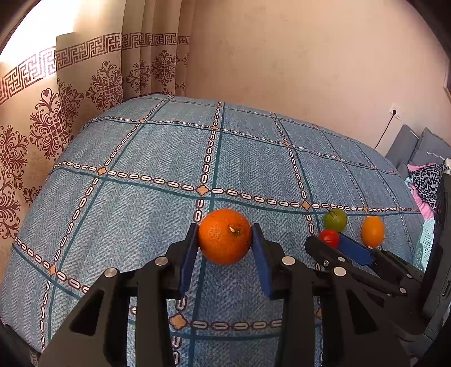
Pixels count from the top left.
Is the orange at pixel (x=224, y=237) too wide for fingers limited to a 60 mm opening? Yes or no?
no
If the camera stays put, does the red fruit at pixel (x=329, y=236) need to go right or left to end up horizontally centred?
left
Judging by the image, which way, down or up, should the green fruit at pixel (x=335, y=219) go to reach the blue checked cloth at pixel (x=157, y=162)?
up
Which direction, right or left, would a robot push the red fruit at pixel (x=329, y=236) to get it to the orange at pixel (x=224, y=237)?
left
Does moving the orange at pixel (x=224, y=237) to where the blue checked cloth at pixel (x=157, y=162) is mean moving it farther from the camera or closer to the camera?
farther
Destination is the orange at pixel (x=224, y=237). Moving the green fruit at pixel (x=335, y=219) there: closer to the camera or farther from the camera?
closer
